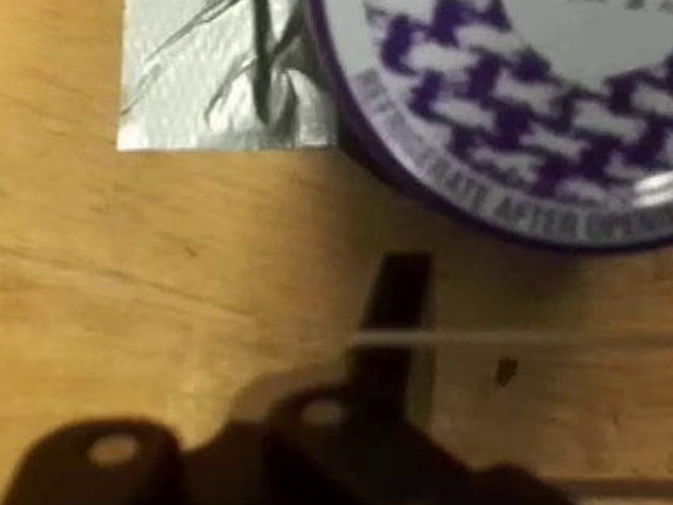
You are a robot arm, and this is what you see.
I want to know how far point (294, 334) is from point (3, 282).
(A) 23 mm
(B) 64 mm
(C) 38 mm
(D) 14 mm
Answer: B
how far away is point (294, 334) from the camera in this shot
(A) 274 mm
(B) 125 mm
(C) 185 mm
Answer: A
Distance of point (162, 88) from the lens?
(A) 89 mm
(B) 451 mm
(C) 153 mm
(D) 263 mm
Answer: D
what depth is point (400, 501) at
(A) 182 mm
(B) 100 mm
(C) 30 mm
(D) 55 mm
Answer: B
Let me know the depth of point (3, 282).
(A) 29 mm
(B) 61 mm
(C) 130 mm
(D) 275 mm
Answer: D
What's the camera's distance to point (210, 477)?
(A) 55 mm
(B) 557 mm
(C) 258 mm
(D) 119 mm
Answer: D
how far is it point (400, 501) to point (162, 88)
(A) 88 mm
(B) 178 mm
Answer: B
